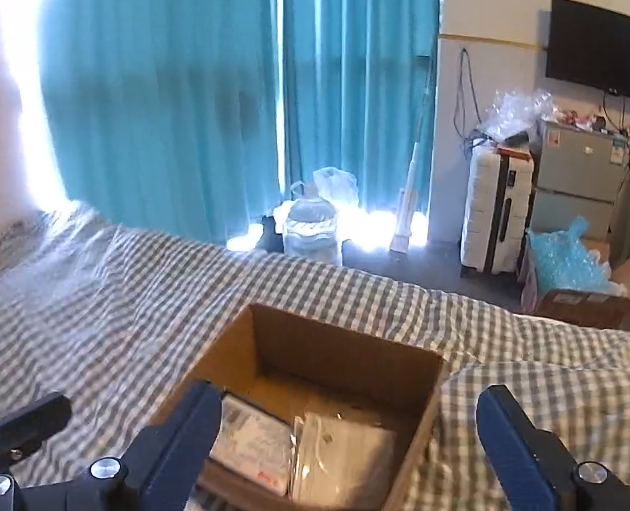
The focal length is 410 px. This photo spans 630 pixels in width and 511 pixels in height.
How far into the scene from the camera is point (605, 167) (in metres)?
1.439

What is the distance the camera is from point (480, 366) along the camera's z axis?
1.453 ft

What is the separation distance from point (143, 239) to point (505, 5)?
6.295ft

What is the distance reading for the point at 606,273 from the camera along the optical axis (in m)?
1.275

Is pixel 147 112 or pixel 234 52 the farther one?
pixel 234 52

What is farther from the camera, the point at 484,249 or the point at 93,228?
the point at 484,249

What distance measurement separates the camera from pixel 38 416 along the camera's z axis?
130mm

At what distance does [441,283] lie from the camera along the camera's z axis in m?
1.901

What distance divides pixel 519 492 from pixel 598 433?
1.097 feet

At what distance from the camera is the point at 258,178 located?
7.478 ft

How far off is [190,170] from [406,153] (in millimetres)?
1188

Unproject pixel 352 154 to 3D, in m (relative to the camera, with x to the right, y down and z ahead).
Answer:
(0.213, -0.588, 2.341)

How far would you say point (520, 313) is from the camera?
5.364ft

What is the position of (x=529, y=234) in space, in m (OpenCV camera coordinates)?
(0.903, -0.098, 1.577)

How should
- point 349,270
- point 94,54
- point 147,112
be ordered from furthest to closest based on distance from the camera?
point 147,112, point 94,54, point 349,270

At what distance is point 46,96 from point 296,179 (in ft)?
5.485

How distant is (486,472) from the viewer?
346 mm

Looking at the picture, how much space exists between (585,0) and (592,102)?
1.754 ft

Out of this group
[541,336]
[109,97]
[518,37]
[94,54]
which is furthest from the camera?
[518,37]

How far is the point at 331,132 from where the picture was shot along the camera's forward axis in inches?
91.87

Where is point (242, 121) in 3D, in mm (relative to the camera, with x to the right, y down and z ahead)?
(-385, -696, 2041)

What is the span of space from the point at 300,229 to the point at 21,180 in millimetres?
1168

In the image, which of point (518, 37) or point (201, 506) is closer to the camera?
point (201, 506)
